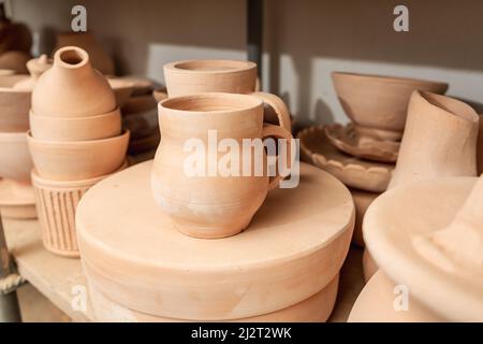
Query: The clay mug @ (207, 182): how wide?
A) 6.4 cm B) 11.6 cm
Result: B
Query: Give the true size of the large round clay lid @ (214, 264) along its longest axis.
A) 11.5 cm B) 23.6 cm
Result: B
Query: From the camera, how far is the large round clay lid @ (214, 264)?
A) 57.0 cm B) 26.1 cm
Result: A
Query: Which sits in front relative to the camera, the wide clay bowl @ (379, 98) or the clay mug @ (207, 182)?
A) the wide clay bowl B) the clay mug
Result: B
